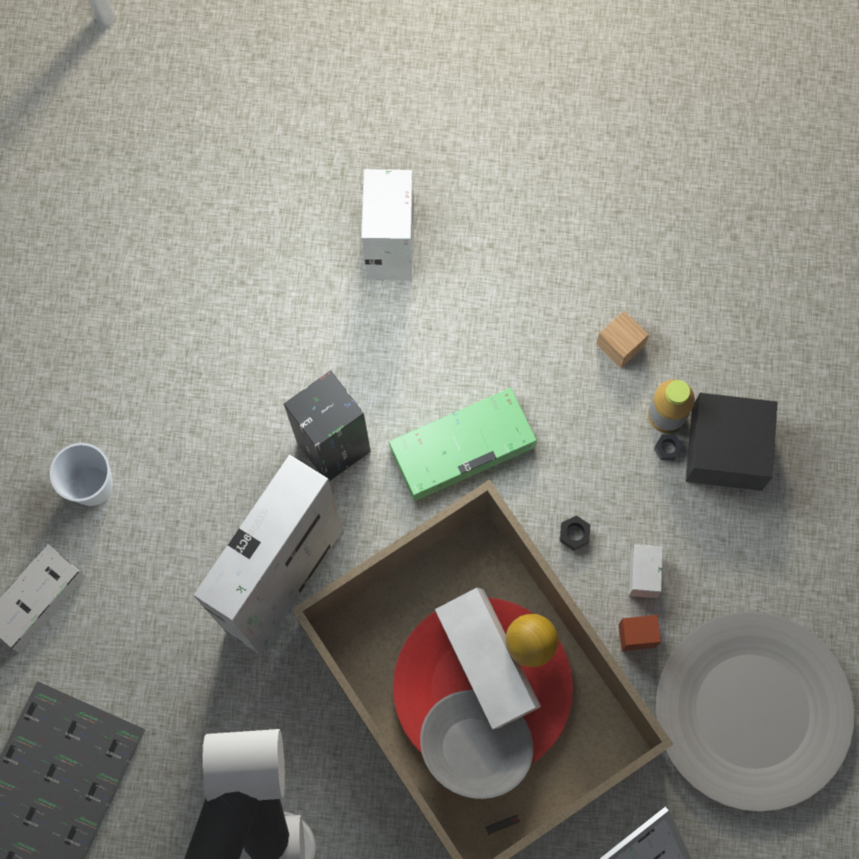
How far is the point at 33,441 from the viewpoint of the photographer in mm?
2244

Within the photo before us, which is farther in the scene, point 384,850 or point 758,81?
point 758,81

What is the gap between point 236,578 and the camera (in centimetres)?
189.9

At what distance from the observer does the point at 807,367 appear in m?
2.260

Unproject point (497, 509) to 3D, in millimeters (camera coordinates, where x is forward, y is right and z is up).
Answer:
(2113, 88, -103)

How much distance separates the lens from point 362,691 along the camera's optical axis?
7.040 ft

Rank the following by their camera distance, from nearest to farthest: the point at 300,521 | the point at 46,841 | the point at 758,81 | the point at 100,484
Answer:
the point at 300,521
the point at 46,841
the point at 100,484
the point at 758,81

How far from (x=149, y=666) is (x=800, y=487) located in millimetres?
898

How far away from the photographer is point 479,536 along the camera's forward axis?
2199mm

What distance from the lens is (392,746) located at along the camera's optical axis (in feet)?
6.977

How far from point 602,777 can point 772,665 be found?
0.878 ft

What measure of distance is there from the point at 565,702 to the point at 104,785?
0.600m

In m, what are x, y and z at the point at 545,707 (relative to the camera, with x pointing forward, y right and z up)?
(2.128, 0.149, -0.359)

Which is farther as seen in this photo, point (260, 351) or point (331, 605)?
point (260, 351)

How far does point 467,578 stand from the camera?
2.184 metres

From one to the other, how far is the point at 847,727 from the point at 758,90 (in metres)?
0.911

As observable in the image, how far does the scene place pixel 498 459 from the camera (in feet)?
7.237

